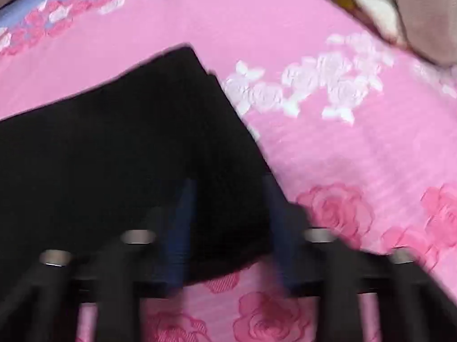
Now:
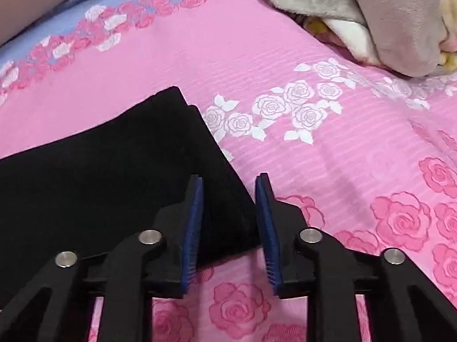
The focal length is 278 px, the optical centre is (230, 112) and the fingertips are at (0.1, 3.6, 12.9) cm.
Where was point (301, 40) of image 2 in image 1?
[328, 12]
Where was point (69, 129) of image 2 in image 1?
[63, 93]
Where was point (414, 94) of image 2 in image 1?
[442, 80]
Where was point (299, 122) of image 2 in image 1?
[336, 98]
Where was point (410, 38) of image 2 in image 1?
[445, 20]
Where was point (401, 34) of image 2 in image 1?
[435, 16]
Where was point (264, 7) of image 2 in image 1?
out of view
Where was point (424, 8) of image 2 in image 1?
out of view
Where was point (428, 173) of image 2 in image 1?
out of view
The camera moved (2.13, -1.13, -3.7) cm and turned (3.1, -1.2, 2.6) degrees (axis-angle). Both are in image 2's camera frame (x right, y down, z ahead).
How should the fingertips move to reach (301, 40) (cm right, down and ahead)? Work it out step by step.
In image 1: (328, 12)
Lens distortion: too large to triangulate
Depth ~ 28.6 cm
Right of the camera ~ 7.6 cm
Down from the camera ~ -7.8 cm
From the fingertips = (right, down, depth) - fingertips = (7.6, -7.8, 28.6) - (0.1, 3.6, 12.9) = (7.5, -11.4, 15.7) cm
Between the fingers? no
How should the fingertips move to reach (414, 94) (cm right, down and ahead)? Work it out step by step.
In image 1: (442, 80)
Lens distortion: too large to triangulate
Depth ~ 26.4 cm
Right of the camera ~ 20.8 cm
Down from the camera ~ -2.1 cm
From the fingertips = (right, down, depth) - fingertips = (20.8, -2.1, 26.4) - (0.1, 3.6, 12.9) = (20.7, -5.7, 13.5) cm
Between the fingers? no
